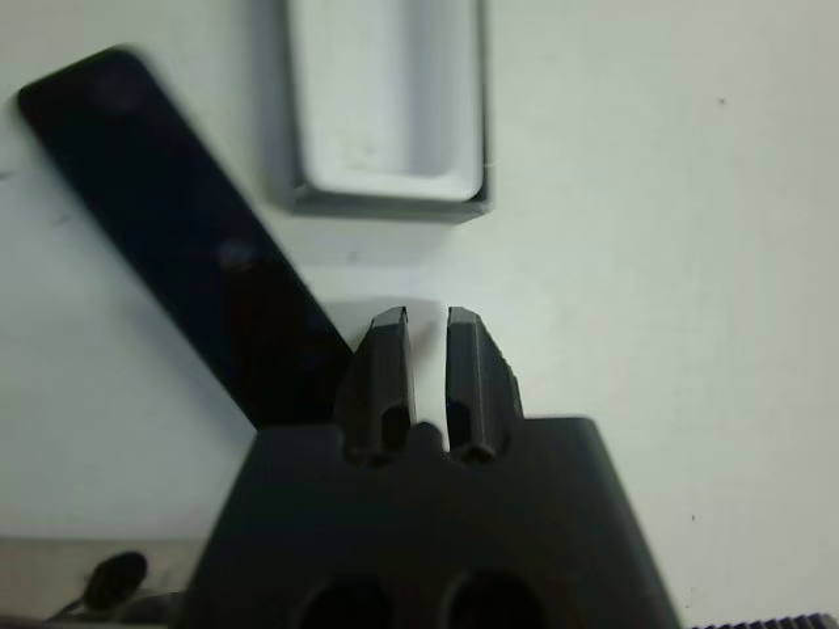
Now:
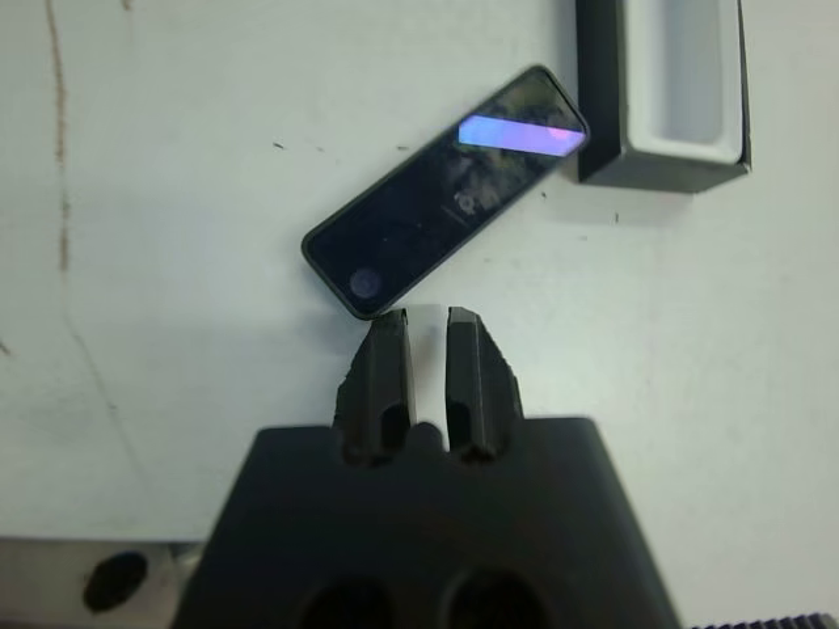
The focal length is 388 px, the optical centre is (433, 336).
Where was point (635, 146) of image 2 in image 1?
[321, 184]
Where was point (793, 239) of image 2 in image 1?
[572, 266]
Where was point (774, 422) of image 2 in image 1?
hidden
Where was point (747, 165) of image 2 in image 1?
[486, 203]
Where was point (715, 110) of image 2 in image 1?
[444, 130]
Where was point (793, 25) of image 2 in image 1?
[595, 3]
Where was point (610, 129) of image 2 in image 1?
[294, 156]
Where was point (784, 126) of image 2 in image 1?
[569, 135]
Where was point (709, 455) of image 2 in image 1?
hidden
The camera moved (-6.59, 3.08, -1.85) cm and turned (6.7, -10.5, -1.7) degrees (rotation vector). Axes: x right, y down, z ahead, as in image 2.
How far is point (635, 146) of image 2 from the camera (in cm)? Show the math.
In image 1: (321, 184)
Lens distortion: small
With the camera's turn undone = (321, 184) rotated by (-6.7, 10.5, 1.7) degrees = (401, 236)
Disparity in x = 401 - 635 = -234 px
Pixels from centre = 401 - 433 = -32 px
Depth = (focal length × move right - pixels from centre × move ahead) / disparity = (388 × (-6.59) - (-32) × (-1.85)) / (-234) = (-2556.92 - 59.2) / (-234) = -2616.12 / (-234) = 11.2 cm
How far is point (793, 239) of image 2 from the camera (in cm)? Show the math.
In image 1: (572, 266)
Lens distortion: small
With the camera's turn undone = (572, 266) rotated by (-6.7, 10.5, 1.7) degrees = (658, 314)
Disparity in x = 658 - 793 = -135 px
Pixels from centre = 658 - 433 = 225 px
Depth = (focal length × move right - pixels from centre × move ahead) / disparity = (388 × (-6.59) - 225 × (-1.85)) / (-135) = (-2556.92 - (-416.25)) / (-135) = -2140.67 / (-135) = 15.9 cm
